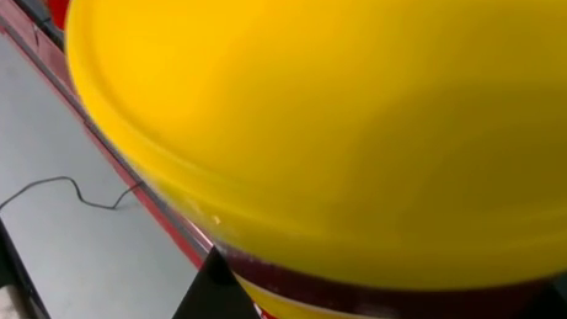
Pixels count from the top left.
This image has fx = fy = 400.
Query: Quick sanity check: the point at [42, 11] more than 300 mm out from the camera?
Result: yes
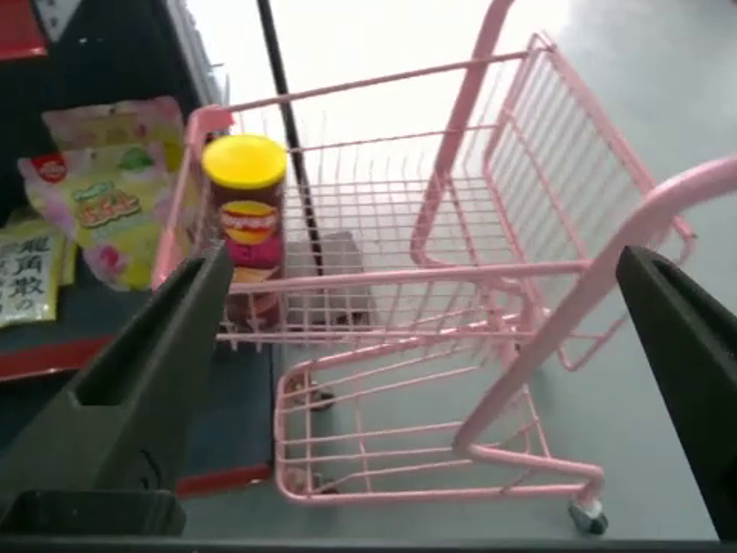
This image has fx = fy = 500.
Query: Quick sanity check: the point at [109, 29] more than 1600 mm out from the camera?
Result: no
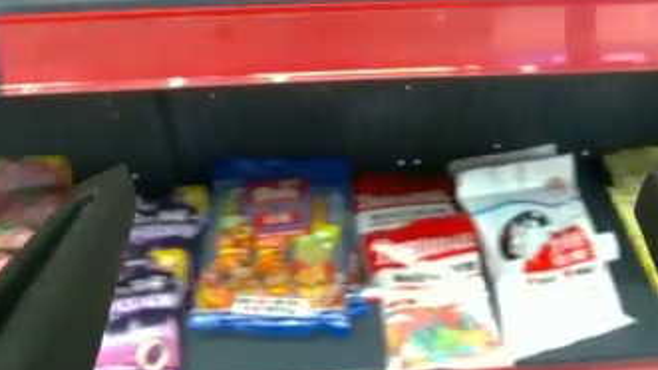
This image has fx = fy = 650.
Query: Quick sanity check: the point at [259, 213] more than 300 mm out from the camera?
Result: yes
